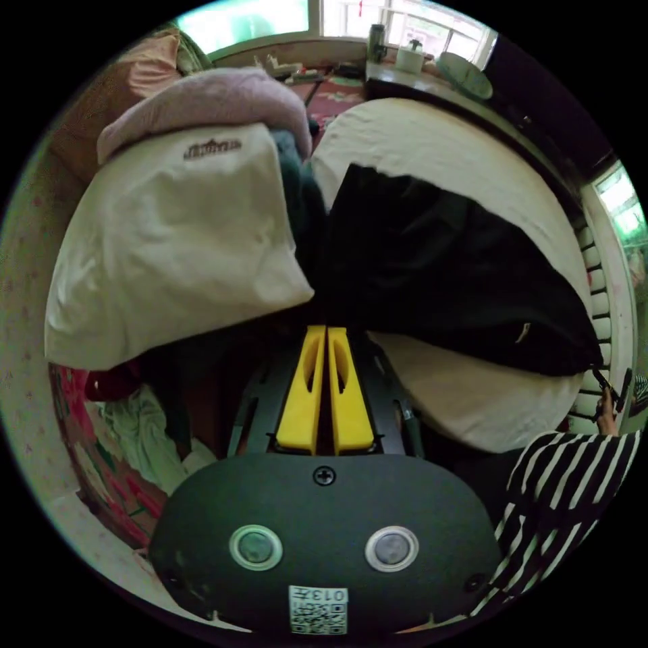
the spot at pixel (354, 222) distance to camera: 24 centimetres
distance from camera to the spot at pixel (191, 276): 13 centimetres
est. distance the spot at pixel (281, 253) to the spot at pixel (191, 276): 8 centimetres
the spot at pixel (281, 253) range from camera: 17 centimetres
depth of the spot at pixel (246, 294): 16 centimetres
which nearer the spot at pixel (387, 262) vs the spot at pixel (167, 315): The spot at pixel (167, 315)
